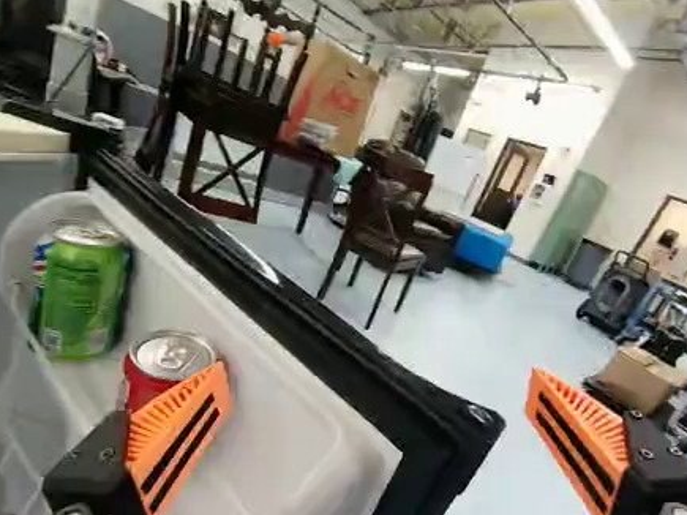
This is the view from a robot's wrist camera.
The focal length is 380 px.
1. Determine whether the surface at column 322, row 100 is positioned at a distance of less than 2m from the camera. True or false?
False
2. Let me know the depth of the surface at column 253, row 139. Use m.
2.152m from the camera.
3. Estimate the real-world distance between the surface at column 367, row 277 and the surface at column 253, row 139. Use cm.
Straight line: 128.2cm.
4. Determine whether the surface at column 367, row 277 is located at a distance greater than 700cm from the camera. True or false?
False
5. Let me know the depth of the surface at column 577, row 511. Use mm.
1265mm or so.
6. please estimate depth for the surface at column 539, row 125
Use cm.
Estimated at 590.3cm.
